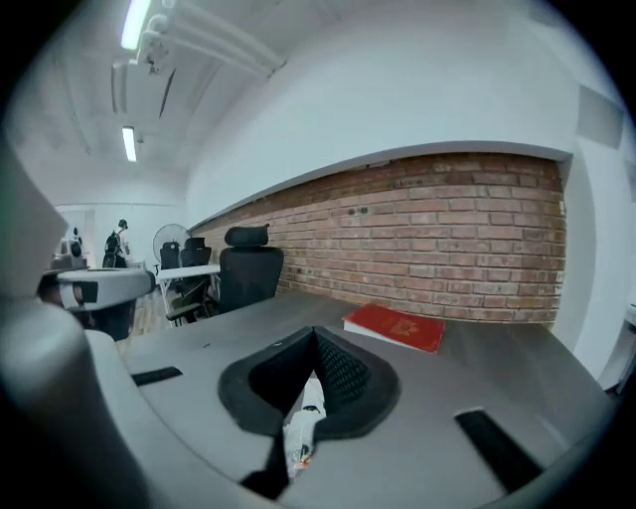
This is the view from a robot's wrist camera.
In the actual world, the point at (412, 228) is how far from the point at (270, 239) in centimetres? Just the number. 102.5
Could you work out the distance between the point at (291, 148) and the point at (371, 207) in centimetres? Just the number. 62.8
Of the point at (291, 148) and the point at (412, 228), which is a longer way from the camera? point at (291, 148)
